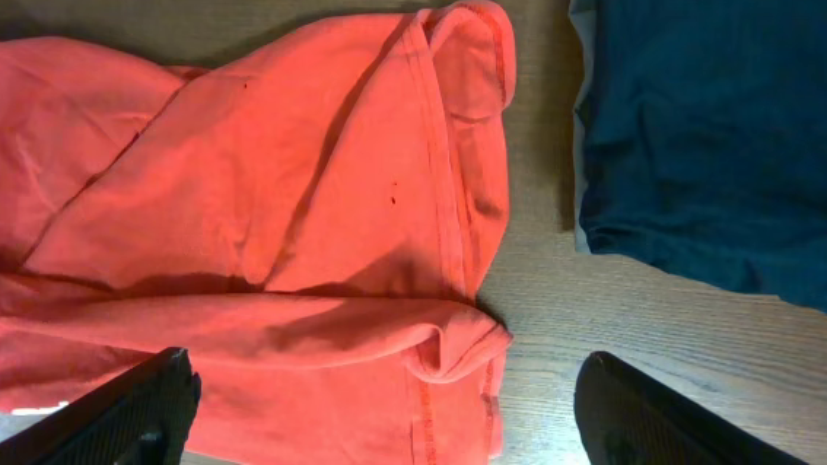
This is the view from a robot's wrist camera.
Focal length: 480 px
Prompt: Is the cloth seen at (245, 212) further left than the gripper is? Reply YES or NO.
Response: YES

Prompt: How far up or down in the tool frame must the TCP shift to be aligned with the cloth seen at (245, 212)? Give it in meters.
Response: down: 0.072 m

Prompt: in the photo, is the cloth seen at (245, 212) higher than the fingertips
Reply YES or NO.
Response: YES

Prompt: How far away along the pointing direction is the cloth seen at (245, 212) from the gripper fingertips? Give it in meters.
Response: approx. 0.224 m

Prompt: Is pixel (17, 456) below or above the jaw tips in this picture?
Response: below

